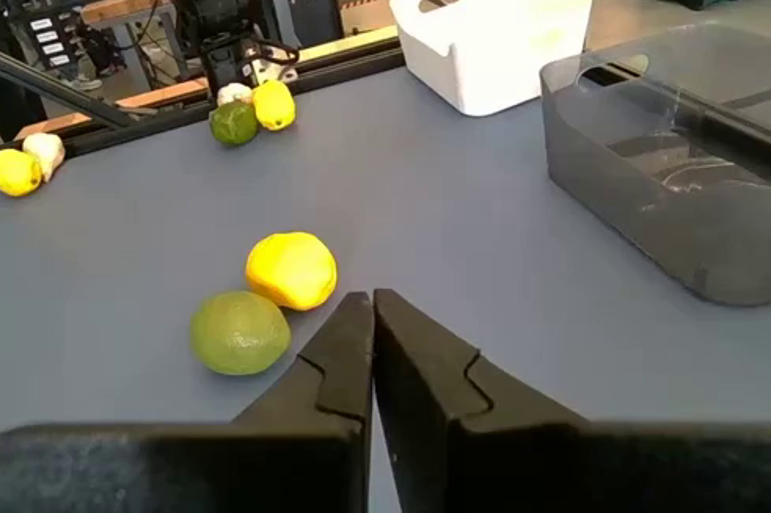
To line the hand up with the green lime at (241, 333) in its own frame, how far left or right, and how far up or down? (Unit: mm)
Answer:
left 52mm; down 98mm
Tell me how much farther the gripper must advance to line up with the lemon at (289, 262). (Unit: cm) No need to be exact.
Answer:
around 20cm
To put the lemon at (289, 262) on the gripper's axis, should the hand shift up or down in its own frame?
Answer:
down
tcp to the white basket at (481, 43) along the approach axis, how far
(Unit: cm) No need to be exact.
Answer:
around 40cm
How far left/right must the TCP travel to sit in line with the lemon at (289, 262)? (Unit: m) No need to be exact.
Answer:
left 0.03m
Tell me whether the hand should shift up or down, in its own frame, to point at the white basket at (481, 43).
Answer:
up
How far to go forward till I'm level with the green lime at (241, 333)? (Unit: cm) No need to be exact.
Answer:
around 15cm
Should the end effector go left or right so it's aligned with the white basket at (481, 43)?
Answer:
right
